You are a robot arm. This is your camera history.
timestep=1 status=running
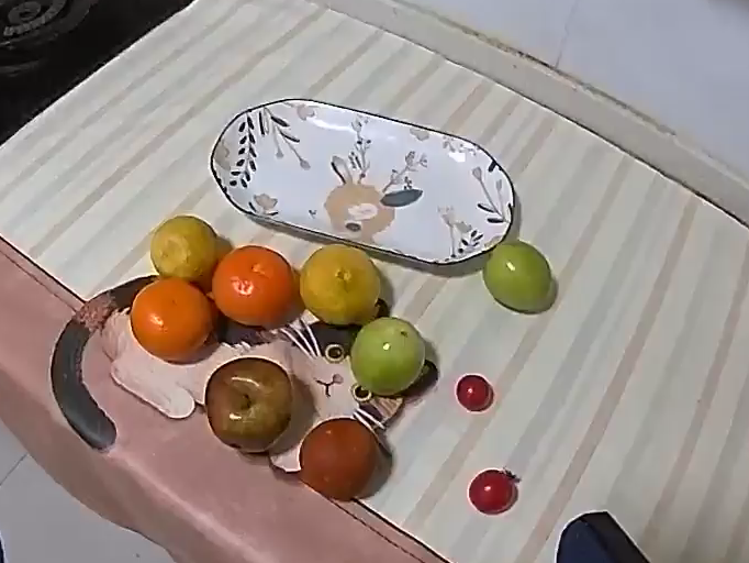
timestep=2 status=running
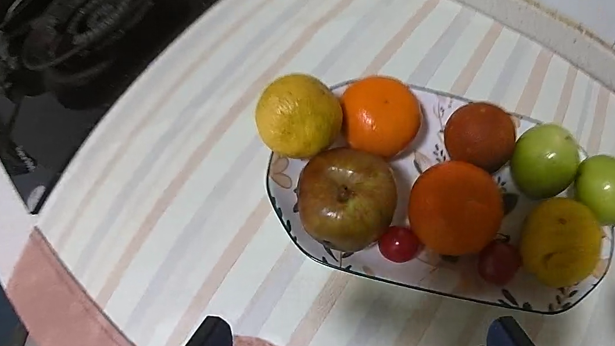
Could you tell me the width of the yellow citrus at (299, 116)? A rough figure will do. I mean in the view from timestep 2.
Something like 5 cm.
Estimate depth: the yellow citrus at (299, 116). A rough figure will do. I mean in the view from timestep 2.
Depth: 20 cm.
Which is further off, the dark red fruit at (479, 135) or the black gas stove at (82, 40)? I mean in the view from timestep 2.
The black gas stove, it's more distant.
